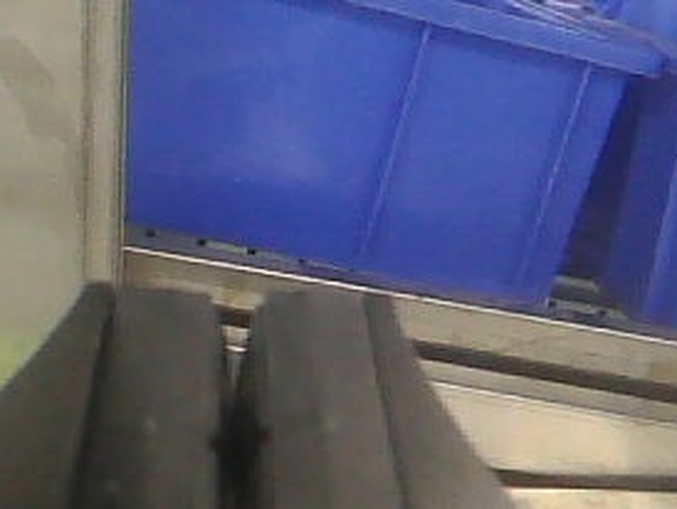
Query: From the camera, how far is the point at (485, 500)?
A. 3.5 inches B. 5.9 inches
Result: A
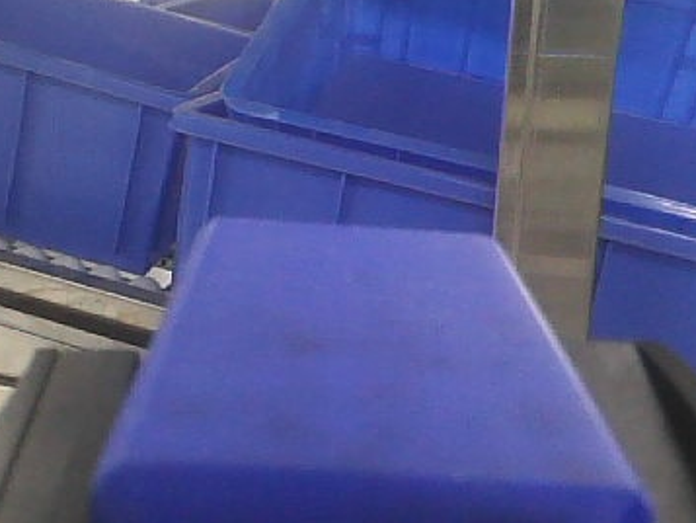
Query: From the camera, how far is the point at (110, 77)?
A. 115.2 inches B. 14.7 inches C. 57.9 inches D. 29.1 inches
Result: D
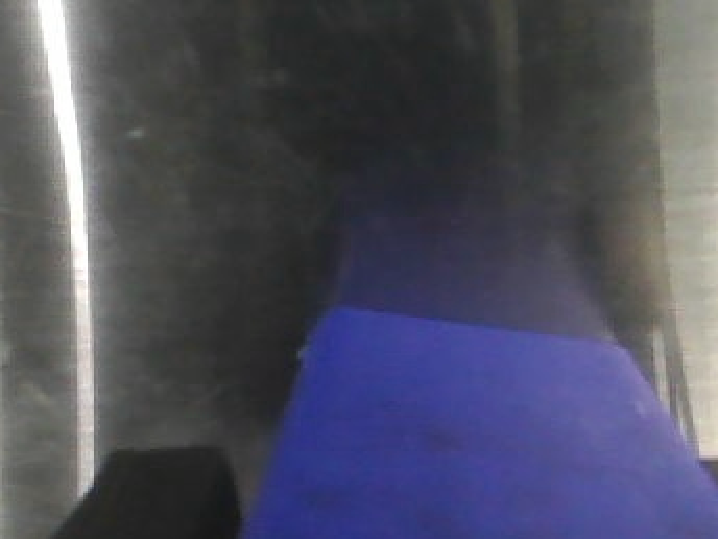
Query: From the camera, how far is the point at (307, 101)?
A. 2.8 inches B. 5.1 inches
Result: B
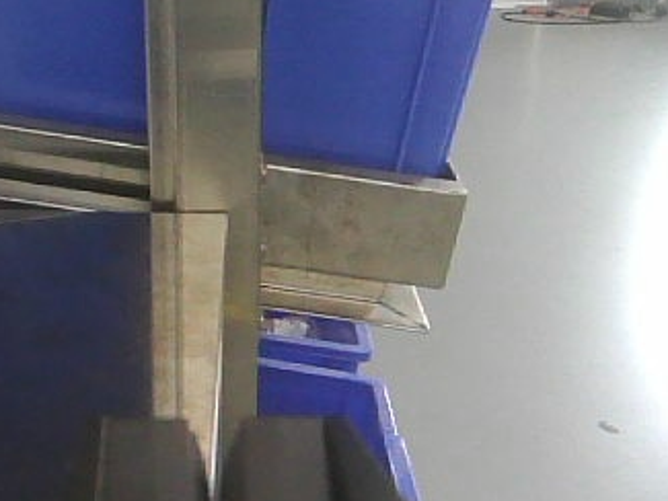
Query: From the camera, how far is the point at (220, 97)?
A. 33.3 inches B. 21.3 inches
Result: B
